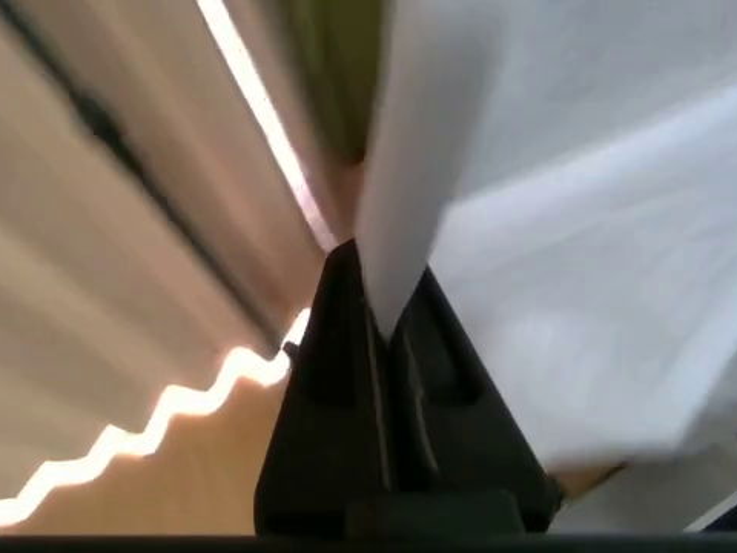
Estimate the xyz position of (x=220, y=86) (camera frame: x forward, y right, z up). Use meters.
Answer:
(0.671, -0.205, 0.261)

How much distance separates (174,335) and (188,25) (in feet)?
2.012

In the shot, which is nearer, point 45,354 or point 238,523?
point 45,354

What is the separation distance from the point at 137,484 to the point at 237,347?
1.295ft

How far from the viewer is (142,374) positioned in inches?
40.61

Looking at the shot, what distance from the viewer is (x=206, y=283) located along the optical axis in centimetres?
92.8

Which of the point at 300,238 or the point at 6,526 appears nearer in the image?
the point at 300,238

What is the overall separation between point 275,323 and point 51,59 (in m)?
0.809

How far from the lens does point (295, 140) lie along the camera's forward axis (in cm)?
79.5

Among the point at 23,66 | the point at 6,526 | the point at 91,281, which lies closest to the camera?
the point at 23,66

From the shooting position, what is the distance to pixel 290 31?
0.664 meters

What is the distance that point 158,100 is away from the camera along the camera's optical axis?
0.676 meters

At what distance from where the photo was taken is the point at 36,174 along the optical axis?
2.143ft

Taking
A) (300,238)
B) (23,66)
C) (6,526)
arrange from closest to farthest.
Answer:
1. (23,66)
2. (300,238)
3. (6,526)

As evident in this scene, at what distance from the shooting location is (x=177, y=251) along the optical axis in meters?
0.842

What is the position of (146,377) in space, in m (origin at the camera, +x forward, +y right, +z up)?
(1.046, -0.481, -0.217)

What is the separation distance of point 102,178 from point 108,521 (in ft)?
2.703

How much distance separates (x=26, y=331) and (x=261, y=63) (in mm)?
609

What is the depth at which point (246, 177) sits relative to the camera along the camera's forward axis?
31.83 inches

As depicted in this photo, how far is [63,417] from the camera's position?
38.09 inches

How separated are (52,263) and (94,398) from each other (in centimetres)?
39.7

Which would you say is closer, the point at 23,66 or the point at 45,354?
the point at 23,66

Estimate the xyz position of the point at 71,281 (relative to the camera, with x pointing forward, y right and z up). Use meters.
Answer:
(0.756, -0.472, -0.008)
